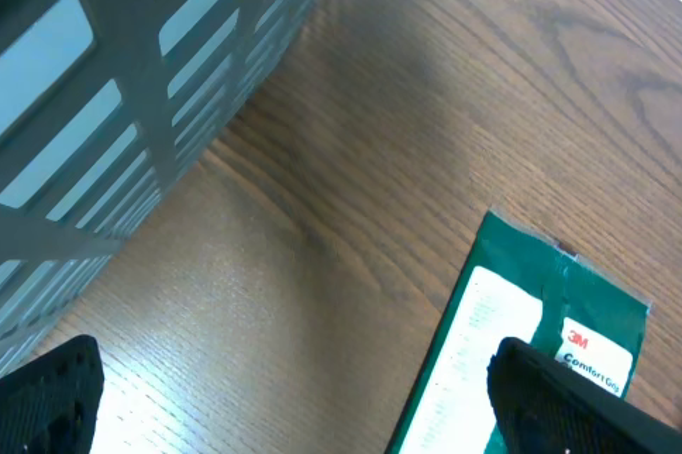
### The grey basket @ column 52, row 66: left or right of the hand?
Left

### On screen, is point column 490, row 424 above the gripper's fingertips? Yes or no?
No

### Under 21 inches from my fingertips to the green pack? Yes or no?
Yes

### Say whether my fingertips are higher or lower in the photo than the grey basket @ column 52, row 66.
Lower

